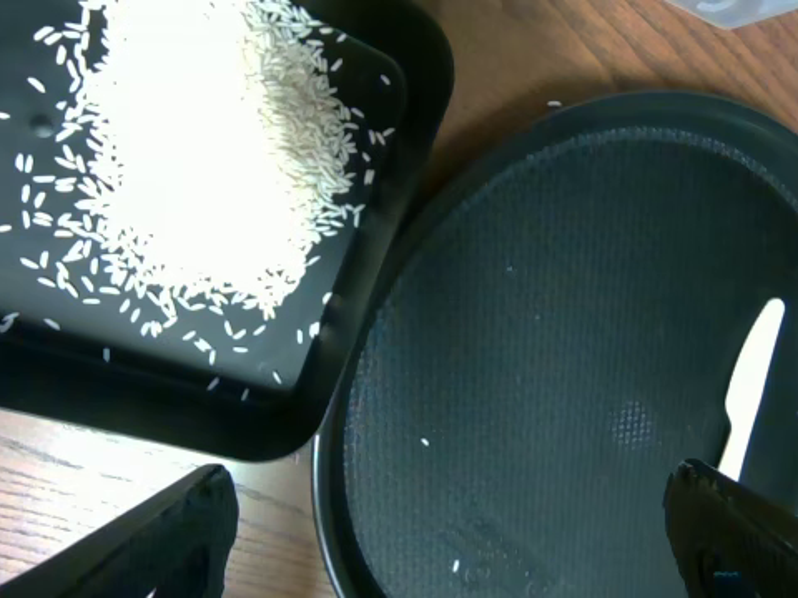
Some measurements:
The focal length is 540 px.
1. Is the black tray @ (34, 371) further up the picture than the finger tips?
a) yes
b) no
a)
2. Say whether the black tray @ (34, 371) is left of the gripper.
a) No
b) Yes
b)
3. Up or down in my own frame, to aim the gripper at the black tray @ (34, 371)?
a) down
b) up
a)
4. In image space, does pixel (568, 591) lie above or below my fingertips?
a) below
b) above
a)
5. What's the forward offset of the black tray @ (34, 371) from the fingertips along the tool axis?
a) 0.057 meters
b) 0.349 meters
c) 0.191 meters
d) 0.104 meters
d)
